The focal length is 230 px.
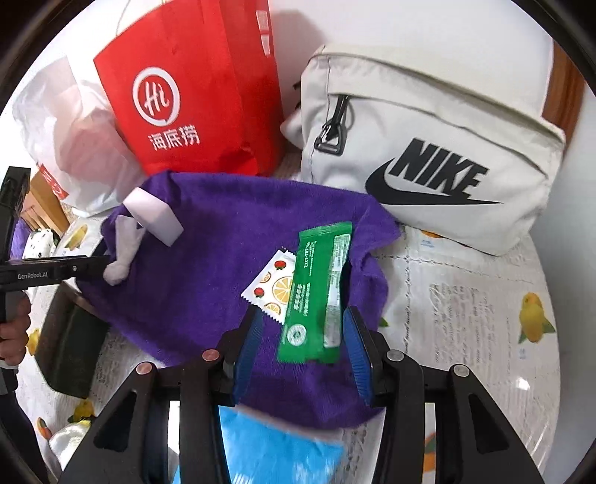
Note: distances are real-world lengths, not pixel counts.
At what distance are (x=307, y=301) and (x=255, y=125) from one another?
0.203m

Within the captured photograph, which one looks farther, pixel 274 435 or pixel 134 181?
pixel 134 181

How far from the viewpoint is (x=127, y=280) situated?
0.216m

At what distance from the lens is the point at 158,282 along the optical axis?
8.46 inches

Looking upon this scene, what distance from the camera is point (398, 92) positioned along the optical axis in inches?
6.20

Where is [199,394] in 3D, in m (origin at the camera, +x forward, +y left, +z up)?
(0.056, 0.032, -0.044)

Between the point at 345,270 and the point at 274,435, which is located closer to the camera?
the point at 274,435

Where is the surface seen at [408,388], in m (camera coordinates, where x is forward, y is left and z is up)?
(0.059, -0.034, -0.043)

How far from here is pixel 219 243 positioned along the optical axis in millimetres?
240

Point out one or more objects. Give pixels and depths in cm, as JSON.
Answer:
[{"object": "spread purple fleece towel", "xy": [208, 260], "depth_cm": 22.8}, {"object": "fruit-printed white packet", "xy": [270, 285], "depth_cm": 20.4}, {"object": "flat green sachet", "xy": [316, 294], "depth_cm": 18.1}]

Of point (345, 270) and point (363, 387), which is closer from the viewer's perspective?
point (363, 387)

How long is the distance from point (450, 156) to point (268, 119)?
0.218 m

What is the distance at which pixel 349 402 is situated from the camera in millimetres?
119

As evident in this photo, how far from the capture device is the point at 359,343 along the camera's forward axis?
0.088 m

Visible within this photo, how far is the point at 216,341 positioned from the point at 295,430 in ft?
0.359

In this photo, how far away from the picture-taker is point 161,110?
0.655 feet

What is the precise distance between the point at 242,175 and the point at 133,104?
197 millimetres

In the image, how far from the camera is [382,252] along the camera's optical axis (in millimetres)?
220
